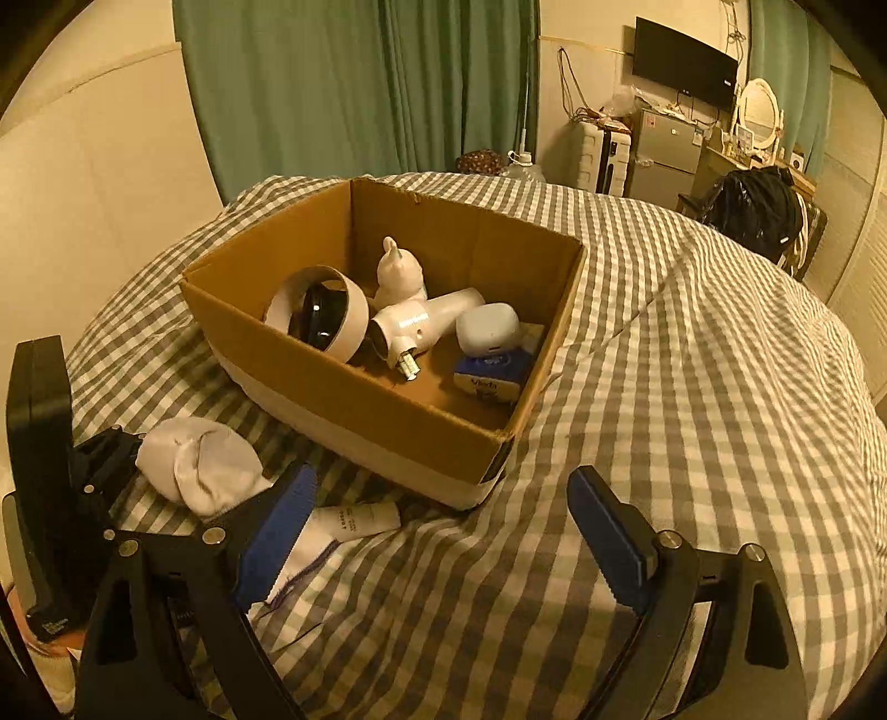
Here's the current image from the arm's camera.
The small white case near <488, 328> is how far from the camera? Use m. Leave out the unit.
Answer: 0.243
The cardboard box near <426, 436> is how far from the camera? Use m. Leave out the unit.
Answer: 0.131
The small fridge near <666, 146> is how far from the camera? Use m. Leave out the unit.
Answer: 1.214
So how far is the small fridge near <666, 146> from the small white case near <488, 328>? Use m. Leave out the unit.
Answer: 1.892
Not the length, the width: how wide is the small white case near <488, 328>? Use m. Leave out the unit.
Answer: 0.047
